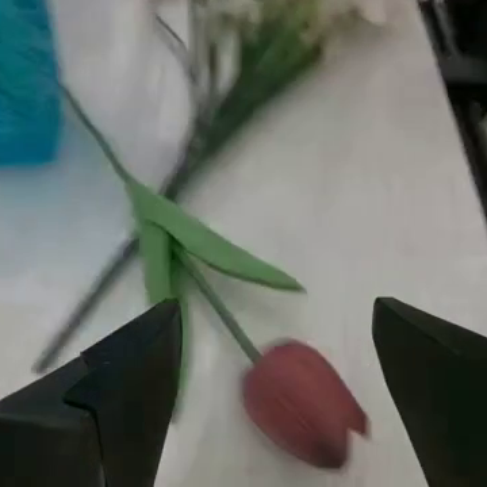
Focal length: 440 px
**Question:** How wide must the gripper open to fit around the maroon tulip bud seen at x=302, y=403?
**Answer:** It measures about 4.1 cm.

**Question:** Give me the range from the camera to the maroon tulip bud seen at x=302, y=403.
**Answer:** That's 14.3 cm.

